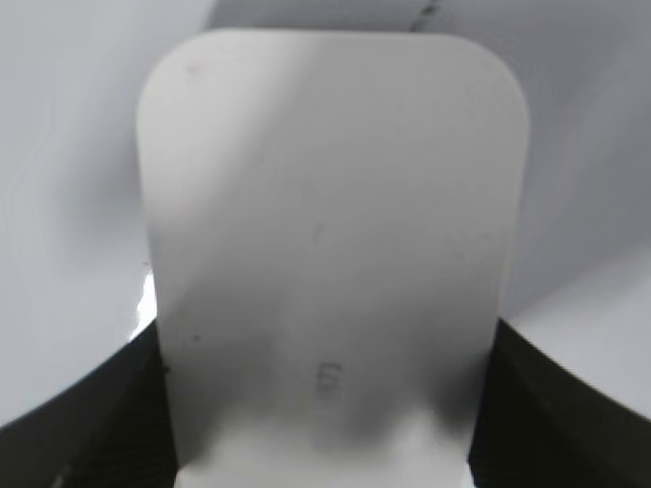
**is the eraser at (326, 255) further away than 5.2 cm from cam
Reply YES or NO.**
YES

**Depth estimate for point (560, 388), please. Roughly is fine.**
8 cm

**Determine the distance from point (167, 305) to the eraser at (326, 255). Roughly is fine.**
3 cm

**Can you tell how far point (295, 249) is from the camera? Roughly is fine.**
8 cm

